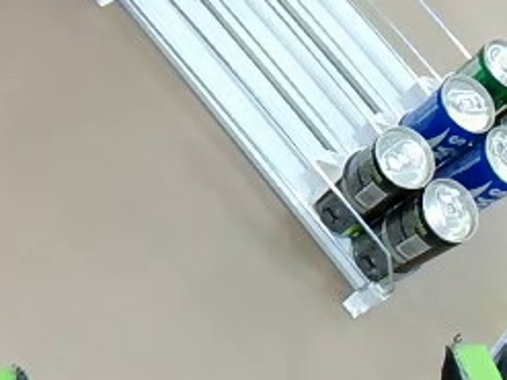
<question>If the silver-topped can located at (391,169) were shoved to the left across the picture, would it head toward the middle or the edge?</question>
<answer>the middle</answer>
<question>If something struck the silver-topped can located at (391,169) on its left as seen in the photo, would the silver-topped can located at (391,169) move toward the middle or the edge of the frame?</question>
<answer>the edge</answer>
